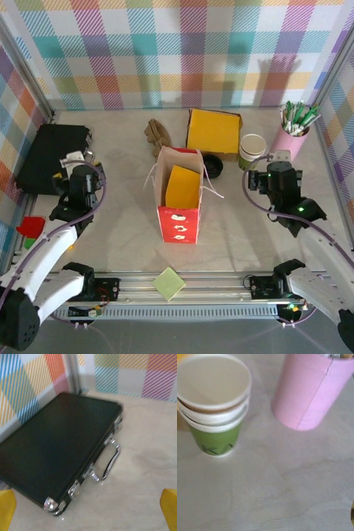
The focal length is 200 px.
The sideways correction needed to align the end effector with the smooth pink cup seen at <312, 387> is 86 mm to the right.
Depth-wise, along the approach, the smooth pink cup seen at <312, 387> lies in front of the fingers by 208 mm.
